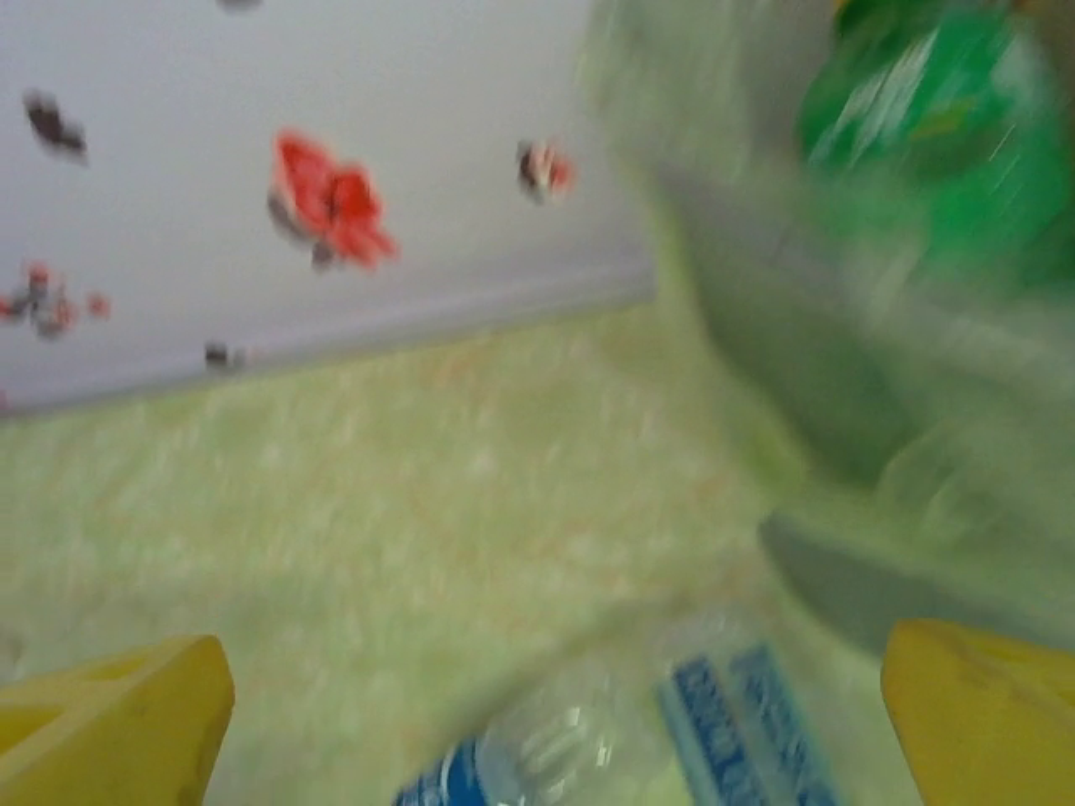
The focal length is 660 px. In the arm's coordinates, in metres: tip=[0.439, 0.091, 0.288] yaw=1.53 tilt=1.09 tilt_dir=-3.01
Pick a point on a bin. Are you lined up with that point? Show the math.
Bin: pixel (874, 336)
Spot straight below the gripper: below the image
Error right in the image ~ 0.056 m
Error up in the image ~ 0.046 m
Image right, in the arm's axes = (cos(yaw), sin(yaw)) = (cos(1.53), sin(1.53)) = (0.041, 0.999)
Image up, in the arm's axes = (-sin(yaw), cos(yaw)) = (-0.999, 0.041)
Move = error right * image right + error up * image up = 0.056 * (0.041, 0.999) + 0.046 * (-0.999, 0.041) = (-0.044, 0.058) m
New position = tip + move = (0.439, 0.091) + (-0.044, 0.058) = (0.395, 0.149) m
Length of the move = sqrt((-0.044)**2 + 0.058**2) = 0.073 m
Lined up (within 0.02 m)? 0.073 >= 0.02, so no
